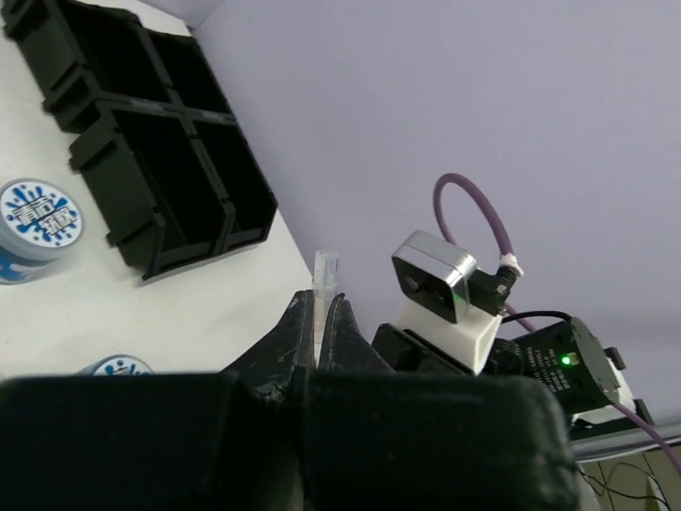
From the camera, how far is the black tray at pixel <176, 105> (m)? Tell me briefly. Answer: It's about 0.51 m away.
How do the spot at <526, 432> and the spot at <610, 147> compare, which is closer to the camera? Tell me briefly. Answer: It looks like the spot at <526, 432> is nearer.
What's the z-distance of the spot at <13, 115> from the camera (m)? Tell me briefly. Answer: Estimated at 0.41 m.
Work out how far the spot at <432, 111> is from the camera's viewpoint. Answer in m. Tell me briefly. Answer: Looks like 0.69 m.
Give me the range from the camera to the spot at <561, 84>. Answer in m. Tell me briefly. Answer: Around 0.61 m.
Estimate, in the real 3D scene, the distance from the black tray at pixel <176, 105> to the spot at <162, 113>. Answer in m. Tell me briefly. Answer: Approximately 0.03 m.
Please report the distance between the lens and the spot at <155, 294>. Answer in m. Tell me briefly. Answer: Maybe 0.47 m.
